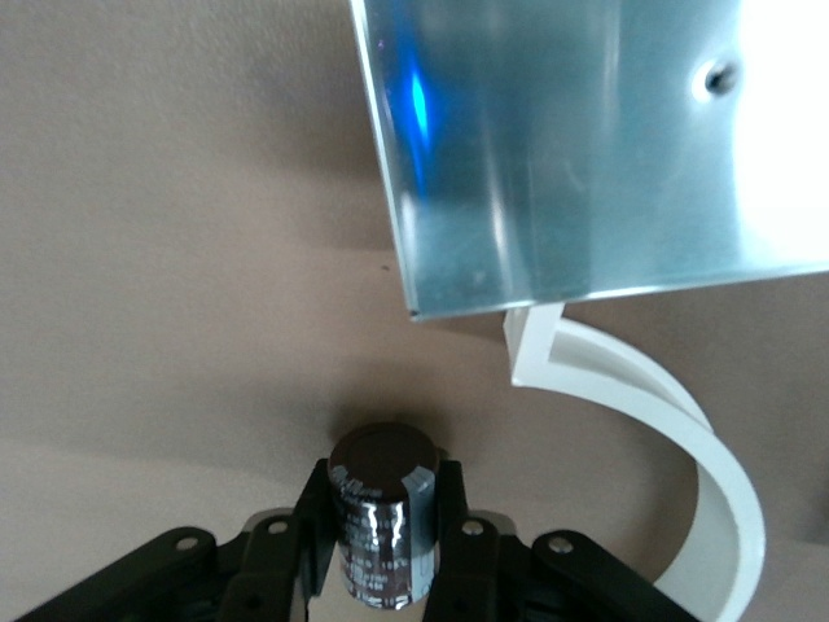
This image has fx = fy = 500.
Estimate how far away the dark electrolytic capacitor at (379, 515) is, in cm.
13.5
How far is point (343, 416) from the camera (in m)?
0.154
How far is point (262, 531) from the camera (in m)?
0.117
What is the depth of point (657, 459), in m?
0.157
